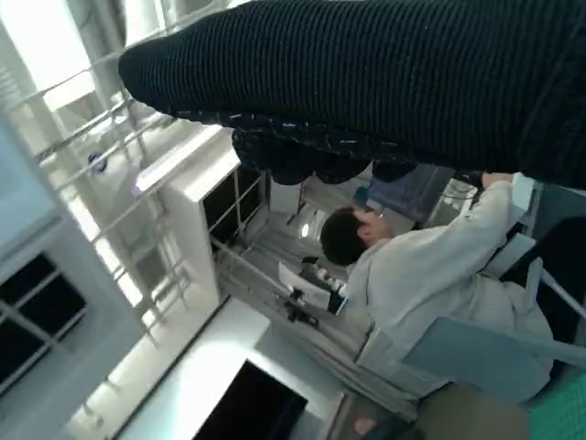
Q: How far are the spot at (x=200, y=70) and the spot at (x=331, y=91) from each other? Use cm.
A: 2.9 cm
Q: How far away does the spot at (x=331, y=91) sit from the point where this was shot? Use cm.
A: 6.6 cm
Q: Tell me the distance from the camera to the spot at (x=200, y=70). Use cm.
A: 7.7 cm
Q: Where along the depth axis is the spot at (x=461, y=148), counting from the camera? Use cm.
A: 6.1 cm
